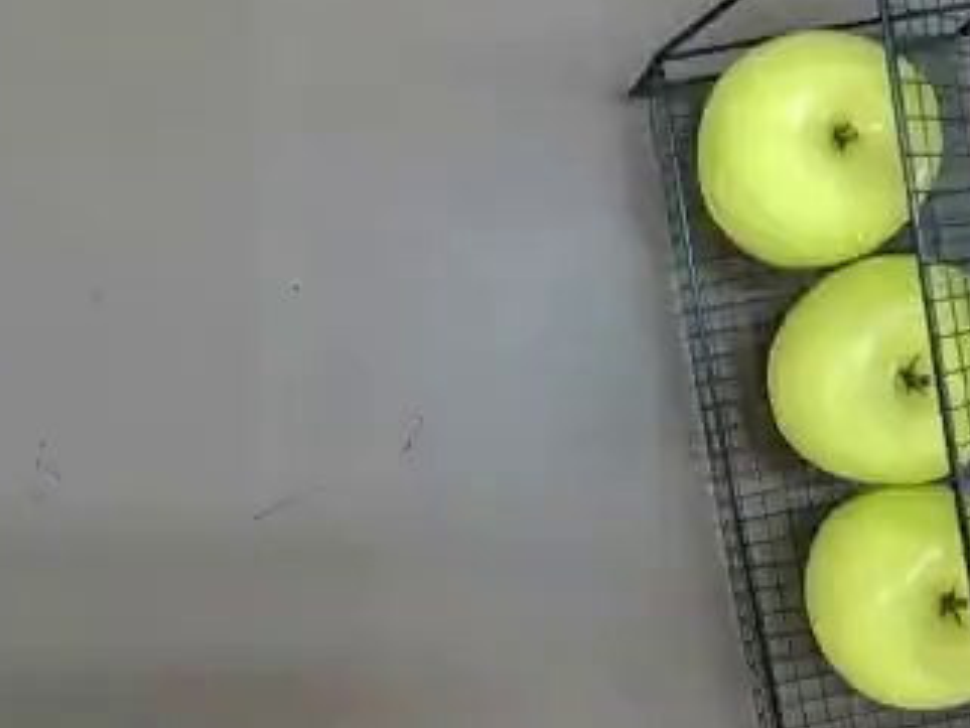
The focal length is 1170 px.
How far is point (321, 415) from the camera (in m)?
0.617
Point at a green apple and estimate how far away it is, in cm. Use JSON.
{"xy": [895, 605], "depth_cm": 54.0}
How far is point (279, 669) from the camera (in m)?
0.618
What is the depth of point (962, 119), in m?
0.606
